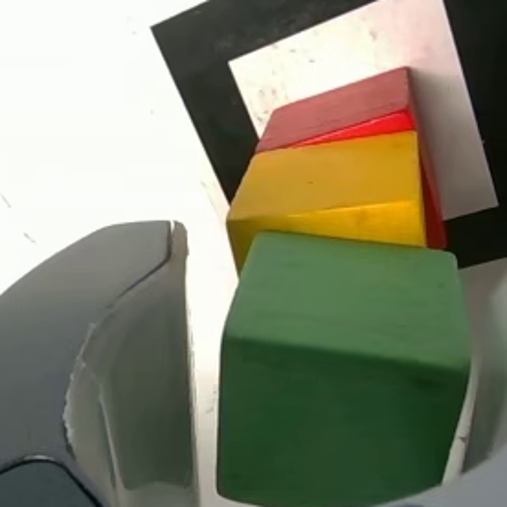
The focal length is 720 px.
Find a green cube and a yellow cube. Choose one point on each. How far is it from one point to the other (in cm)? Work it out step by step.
Green cube: pixel (344, 349), depth ~ 11.3 cm
Yellow cube: pixel (353, 190), depth ~ 15.0 cm
Gap in the image plane ~ 3.2 cm
Depth gap = 15.0 - 11.3 = 3.7 cm
Straight-line distance = sqrt(gap in the image plane**2 + depth gap**2) = sqrt(3.2**2 + 3.7**2) = 4.9 cm
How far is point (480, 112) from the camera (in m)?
0.203
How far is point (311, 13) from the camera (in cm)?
20.1
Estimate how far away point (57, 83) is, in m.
0.231
